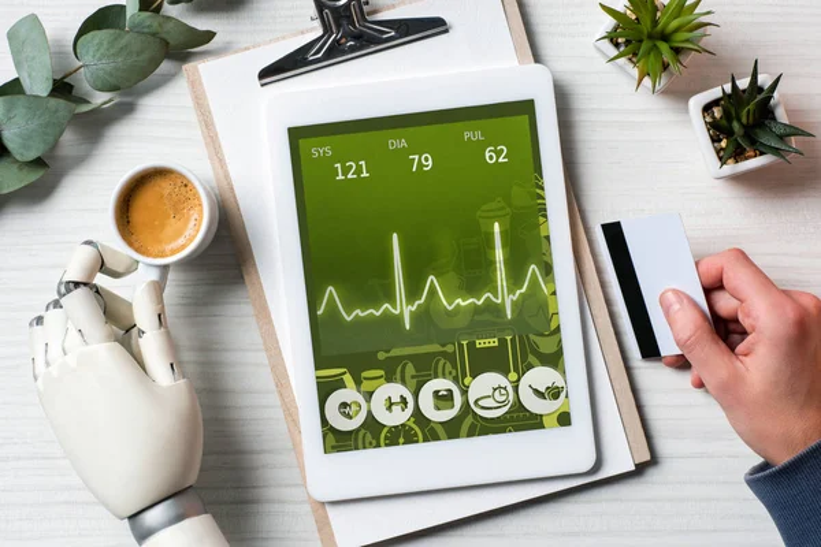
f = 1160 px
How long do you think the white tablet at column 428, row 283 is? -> Looks like 24.3cm.
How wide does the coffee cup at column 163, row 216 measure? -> Around 6.2cm across.
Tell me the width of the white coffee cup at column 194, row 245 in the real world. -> About 6.2cm.
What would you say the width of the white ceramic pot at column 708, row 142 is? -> Just about 6.2cm.
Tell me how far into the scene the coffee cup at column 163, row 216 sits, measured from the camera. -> Around 67.0cm.
